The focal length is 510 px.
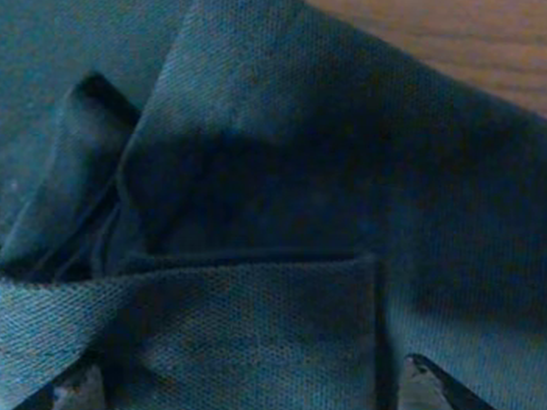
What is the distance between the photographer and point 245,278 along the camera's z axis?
3.65 inches

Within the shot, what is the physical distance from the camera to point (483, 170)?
121 mm

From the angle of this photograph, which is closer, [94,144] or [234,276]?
[234,276]

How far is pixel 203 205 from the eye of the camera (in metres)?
0.127

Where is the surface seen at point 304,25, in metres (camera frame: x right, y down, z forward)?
(0.007, -0.039, 0.110)

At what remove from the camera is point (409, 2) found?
0.126m

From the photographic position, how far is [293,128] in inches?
4.66

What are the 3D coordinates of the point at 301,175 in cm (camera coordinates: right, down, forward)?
(0.7, -0.7, 12.4)

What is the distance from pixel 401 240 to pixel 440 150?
0.023 meters

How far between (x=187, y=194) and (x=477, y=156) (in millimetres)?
70

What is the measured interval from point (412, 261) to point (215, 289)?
0.053m

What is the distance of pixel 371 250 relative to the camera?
124 mm

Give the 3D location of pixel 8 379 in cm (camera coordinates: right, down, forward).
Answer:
(-5.1, 3.4, 9.4)

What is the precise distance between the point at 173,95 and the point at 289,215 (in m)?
0.040

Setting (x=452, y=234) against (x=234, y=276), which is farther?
(x=452, y=234)

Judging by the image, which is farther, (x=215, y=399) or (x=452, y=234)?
(x=452, y=234)

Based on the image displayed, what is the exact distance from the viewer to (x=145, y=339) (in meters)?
0.091

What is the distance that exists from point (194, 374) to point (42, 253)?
0.060 meters

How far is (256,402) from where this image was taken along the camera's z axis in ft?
0.310

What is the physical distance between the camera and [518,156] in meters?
0.120
